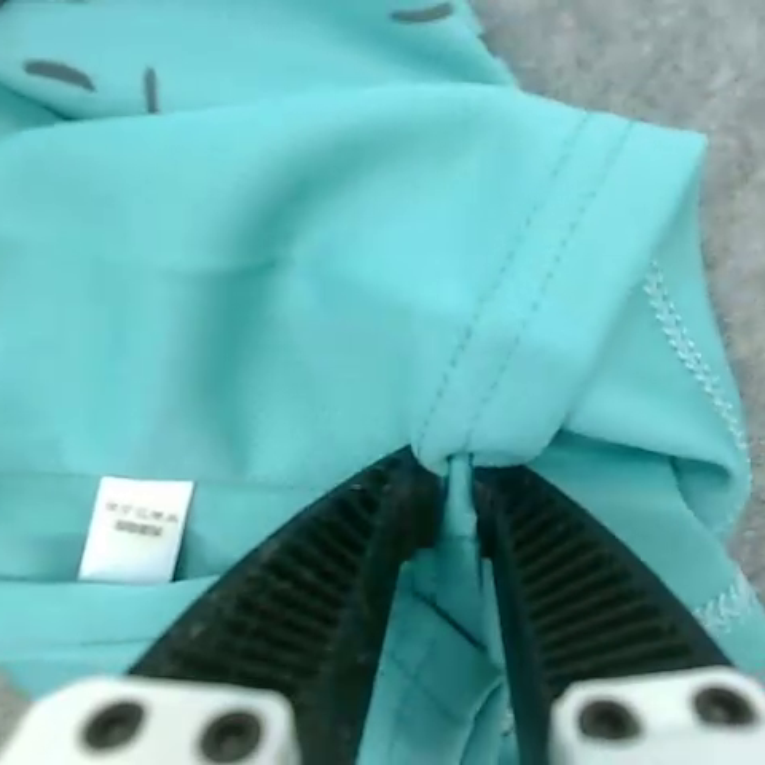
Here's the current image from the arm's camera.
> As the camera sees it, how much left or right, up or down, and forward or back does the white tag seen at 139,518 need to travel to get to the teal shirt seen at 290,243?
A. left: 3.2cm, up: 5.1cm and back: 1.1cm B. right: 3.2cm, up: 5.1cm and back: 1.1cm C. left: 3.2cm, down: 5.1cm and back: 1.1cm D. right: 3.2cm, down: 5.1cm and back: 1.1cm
B. right: 3.2cm, up: 5.1cm and back: 1.1cm
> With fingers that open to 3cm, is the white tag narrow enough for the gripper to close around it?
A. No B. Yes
B. Yes
